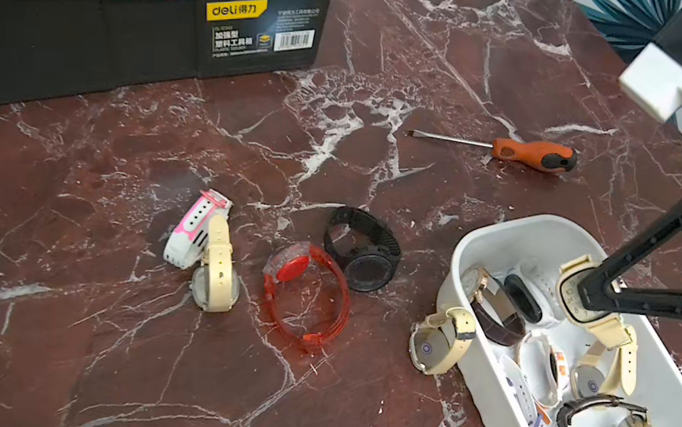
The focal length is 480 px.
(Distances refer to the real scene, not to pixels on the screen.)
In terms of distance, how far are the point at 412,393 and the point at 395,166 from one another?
0.223 meters

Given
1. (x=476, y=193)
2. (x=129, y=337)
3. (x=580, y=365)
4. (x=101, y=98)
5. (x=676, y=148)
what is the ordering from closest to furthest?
(x=129, y=337) < (x=580, y=365) < (x=101, y=98) < (x=476, y=193) < (x=676, y=148)

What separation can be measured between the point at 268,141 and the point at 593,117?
1.470ft

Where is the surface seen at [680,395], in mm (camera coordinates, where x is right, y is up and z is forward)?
(277, -138, 354)

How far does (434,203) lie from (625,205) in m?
0.259

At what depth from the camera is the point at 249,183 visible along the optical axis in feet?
1.459

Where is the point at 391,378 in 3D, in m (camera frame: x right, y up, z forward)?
(0.041, -0.125, 0.371)

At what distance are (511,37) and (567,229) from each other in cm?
36.9

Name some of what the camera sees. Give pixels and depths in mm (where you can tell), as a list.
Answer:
- black watch (364,251)
- red watch (307,294): 395 mm
- box (518,225): 409 mm
- stray watch (439,338): 363 mm

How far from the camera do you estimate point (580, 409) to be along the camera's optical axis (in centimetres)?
36.1

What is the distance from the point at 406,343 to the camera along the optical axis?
1.285 ft

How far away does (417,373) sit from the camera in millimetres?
378

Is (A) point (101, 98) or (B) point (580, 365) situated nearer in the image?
(B) point (580, 365)

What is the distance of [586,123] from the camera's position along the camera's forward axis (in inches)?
24.73

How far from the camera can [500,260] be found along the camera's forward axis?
437mm

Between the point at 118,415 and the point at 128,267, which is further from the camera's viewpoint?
the point at 128,267

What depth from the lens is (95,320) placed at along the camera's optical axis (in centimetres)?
34.8

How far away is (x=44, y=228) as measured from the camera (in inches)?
14.90
